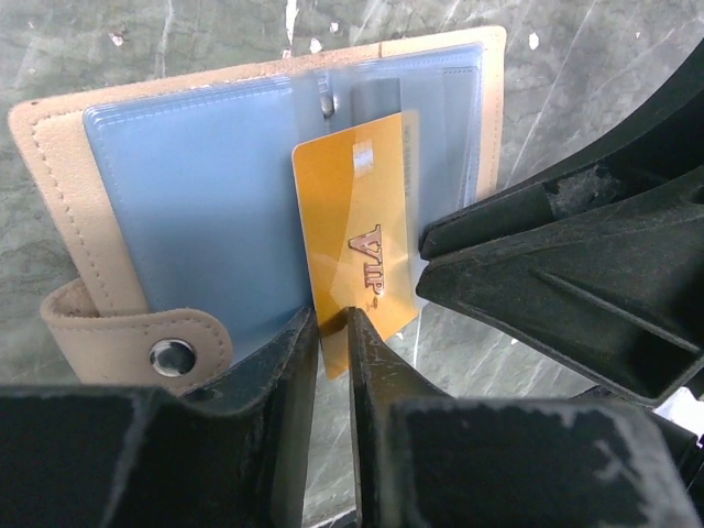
Camera-to-pixel <640, 303> range?
Answer: I'd estimate 12.6 cm.
What's nearer the camera in this picture, pixel <78, 307> or pixel <463, 267>?
Answer: I'd say pixel <78, 307>.
How far away from the viewer does pixel <354, 102> sit?
Answer: It's 13.6 cm away.
Which is at a greater distance from the camera, pixel <674, 228> or pixel <506, 55>?
Answer: I'd go with pixel <506, 55>.
